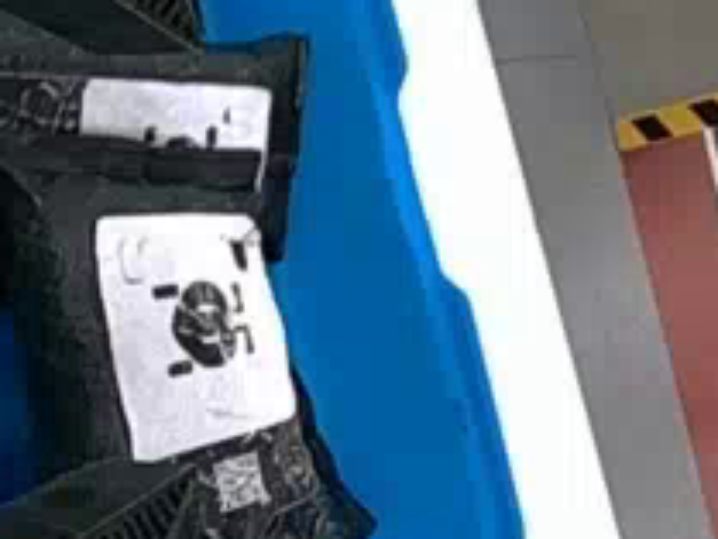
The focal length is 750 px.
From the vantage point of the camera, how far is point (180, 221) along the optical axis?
0.222 m

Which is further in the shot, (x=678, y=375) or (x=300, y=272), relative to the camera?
(x=678, y=375)

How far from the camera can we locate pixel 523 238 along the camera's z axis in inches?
17.69

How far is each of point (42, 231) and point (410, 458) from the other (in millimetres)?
161

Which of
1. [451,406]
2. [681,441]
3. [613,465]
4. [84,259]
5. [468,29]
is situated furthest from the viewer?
[681,441]

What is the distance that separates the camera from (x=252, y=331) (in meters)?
0.232

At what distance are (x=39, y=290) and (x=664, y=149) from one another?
9.173 feet

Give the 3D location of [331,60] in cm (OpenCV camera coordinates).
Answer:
(-0.9, -7.9, 28.1)

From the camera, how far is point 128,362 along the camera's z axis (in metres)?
0.206

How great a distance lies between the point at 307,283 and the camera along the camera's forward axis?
0.993 ft

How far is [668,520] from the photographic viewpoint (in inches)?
85.02

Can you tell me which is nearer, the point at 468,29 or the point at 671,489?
the point at 468,29

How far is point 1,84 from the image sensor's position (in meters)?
0.207

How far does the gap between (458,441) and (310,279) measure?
86 mm

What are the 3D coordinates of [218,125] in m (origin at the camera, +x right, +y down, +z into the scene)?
(-0.043, -0.045, 0.241)

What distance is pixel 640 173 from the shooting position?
248.5cm

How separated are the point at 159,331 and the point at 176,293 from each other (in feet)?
0.038

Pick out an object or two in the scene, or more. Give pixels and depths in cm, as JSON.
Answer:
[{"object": "labelled packet", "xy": [194, 334], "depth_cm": 21.9}]
